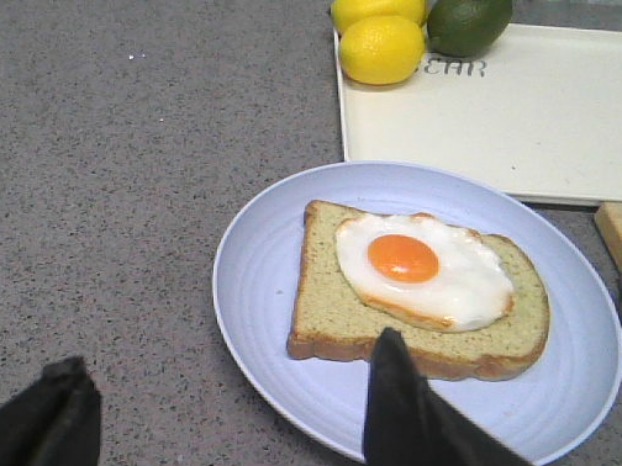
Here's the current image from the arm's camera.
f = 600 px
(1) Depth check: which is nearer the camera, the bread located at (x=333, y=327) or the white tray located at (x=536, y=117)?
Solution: The bread.
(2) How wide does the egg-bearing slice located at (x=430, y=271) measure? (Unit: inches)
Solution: 3.6 in.
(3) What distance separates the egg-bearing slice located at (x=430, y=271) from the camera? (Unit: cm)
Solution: 34.1 cm.
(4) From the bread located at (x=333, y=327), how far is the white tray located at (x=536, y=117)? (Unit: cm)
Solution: 31.6 cm.
